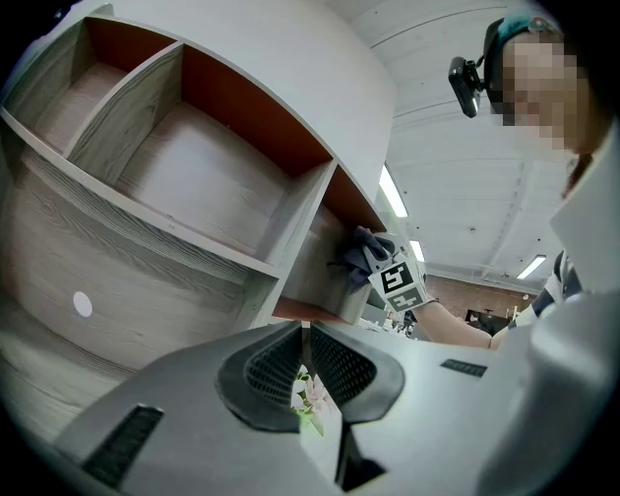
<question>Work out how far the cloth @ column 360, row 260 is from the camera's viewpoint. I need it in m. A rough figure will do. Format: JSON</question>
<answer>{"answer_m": 0.34}</answer>
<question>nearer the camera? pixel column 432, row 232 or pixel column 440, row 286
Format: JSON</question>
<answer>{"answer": "pixel column 432, row 232"}</answer>
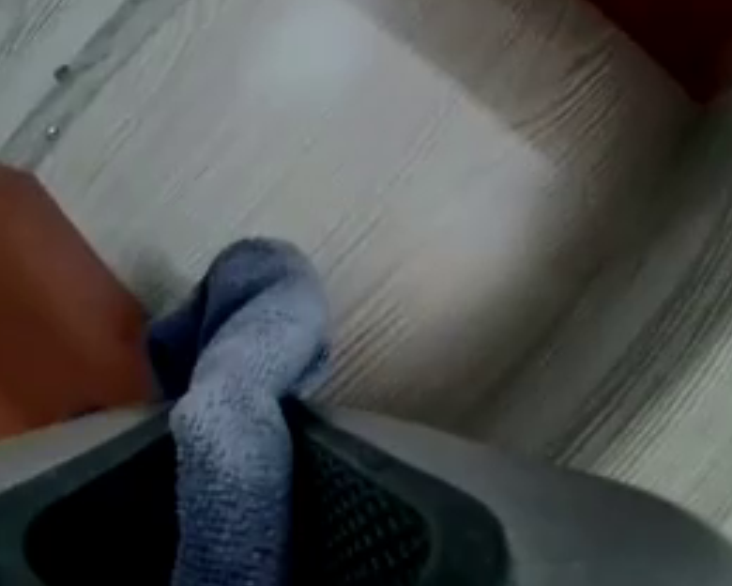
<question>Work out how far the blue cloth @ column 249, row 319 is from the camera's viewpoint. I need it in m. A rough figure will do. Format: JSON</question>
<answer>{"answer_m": 0.09}</answer>
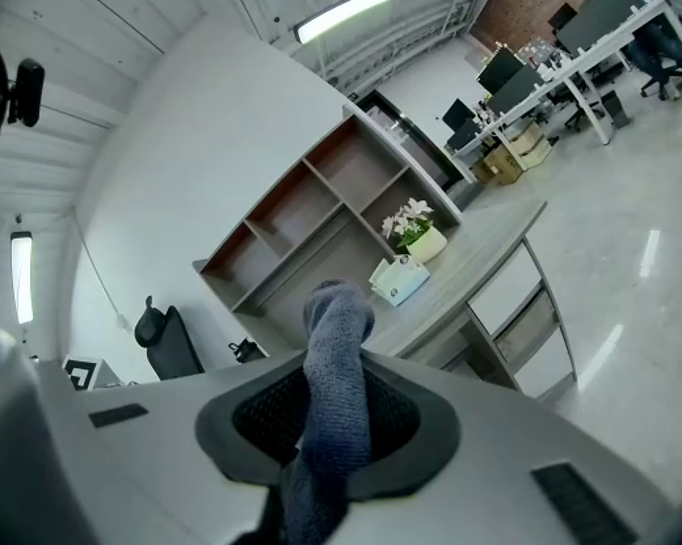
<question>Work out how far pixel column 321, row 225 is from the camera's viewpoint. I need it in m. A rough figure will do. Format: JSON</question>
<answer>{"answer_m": 0.71}</answer>
